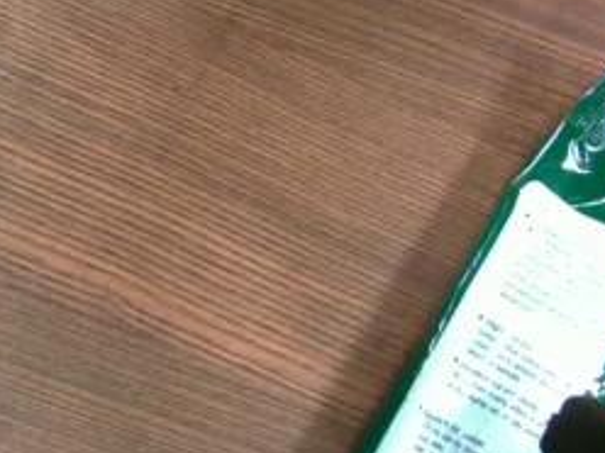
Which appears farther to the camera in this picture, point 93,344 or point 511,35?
point 511,35

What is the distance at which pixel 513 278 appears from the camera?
264 millimetres

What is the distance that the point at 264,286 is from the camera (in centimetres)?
26.0

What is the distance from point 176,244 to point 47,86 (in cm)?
6.5

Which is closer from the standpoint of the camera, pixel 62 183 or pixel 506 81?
pixel 62 183

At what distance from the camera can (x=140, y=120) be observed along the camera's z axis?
0.803 feet

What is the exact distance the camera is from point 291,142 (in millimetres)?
257

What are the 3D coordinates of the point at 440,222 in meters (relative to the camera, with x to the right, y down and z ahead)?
(0.042, -0.002, 0.272)

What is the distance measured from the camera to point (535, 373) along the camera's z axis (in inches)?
10.57

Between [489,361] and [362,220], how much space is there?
2.24 inches

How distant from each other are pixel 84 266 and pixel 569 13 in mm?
177

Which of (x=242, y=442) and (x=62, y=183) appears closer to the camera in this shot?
(x=62, y=183)

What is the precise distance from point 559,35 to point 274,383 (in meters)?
0.146

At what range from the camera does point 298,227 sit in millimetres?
260

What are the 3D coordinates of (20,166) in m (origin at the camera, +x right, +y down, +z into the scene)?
(-0.088, -0.018, 0.237)

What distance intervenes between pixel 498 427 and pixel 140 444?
0.112 metres

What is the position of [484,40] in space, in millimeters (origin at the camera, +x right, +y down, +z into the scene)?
(57, -61, 270)

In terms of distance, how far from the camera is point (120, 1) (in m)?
0.240

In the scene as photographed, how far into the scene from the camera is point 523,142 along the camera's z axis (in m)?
0.276

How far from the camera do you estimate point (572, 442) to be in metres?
0.096
